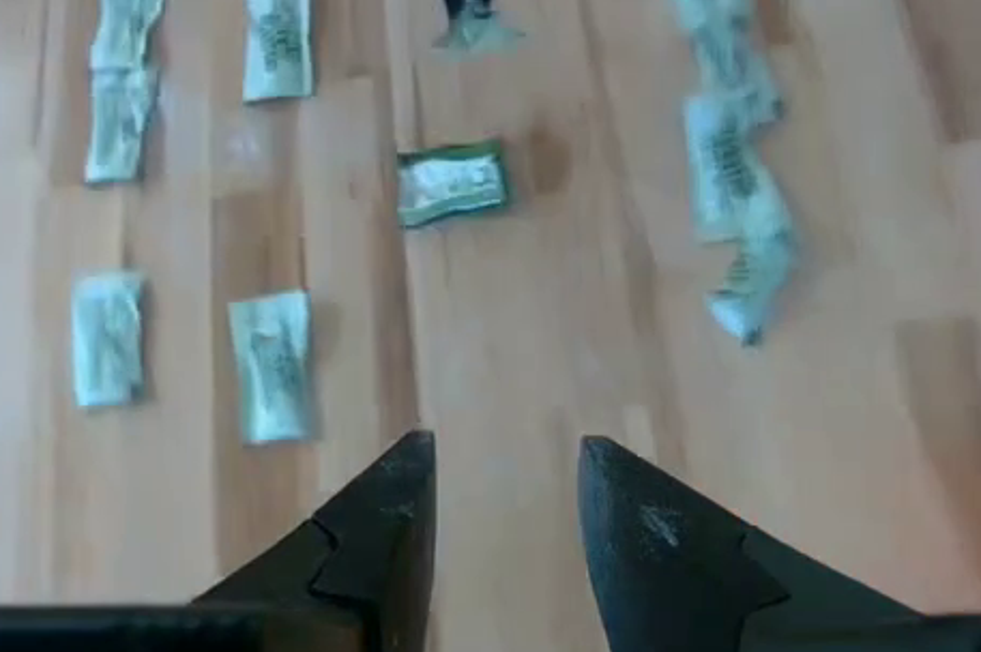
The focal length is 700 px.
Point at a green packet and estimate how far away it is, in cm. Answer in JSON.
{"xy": [451, 176], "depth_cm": 29.4}
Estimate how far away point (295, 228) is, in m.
0.304
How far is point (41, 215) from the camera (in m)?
0.324
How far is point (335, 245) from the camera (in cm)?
29.9
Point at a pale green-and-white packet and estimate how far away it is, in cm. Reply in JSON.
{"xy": [108, 316], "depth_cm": 30.4}
